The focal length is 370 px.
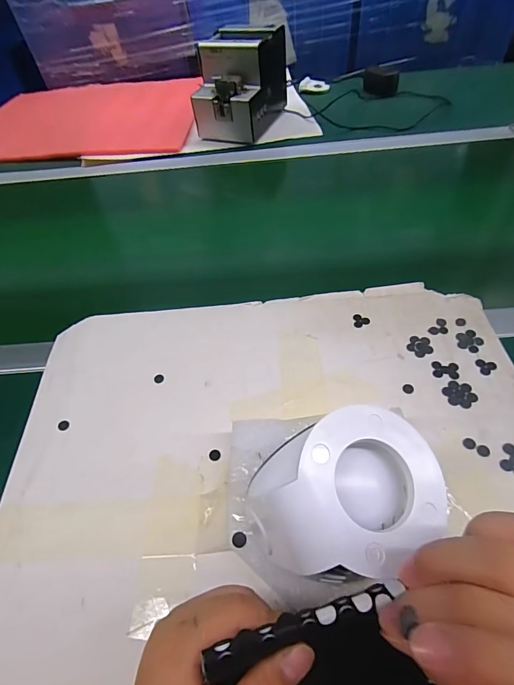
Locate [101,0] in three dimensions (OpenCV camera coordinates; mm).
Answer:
(-362, -799, 854)

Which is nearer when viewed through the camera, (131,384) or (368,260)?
(131,384)

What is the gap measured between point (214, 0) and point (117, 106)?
1.109 feet

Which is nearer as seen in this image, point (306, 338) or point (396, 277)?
point (306, 338)

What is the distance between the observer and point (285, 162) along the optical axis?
3.589 ft

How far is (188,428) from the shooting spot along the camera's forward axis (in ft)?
1.171

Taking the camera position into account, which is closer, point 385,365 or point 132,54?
point 385,365

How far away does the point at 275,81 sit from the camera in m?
0.733

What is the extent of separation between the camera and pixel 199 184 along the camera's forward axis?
117.3 cm

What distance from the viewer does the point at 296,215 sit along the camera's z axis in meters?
1.156

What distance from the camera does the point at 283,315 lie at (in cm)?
43.1

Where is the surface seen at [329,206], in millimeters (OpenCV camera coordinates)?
(231, -432, 1163)

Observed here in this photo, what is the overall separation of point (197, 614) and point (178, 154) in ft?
2.491

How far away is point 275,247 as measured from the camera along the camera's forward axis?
4.024 ft

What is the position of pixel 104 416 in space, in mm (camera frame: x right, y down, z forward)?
(-155, 75, 372)

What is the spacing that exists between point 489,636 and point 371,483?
0.105m

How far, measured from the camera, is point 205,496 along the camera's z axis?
0.314 m

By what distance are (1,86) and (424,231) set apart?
2.125 meters

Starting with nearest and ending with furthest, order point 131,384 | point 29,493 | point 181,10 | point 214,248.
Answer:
point 29,493, point 131,384, point 181,10, point 214,248

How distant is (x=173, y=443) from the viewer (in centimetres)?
34.9

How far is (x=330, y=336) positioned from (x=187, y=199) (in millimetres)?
979

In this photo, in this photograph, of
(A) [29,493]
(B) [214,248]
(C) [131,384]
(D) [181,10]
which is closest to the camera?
(A) [29,493]

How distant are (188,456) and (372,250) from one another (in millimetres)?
945
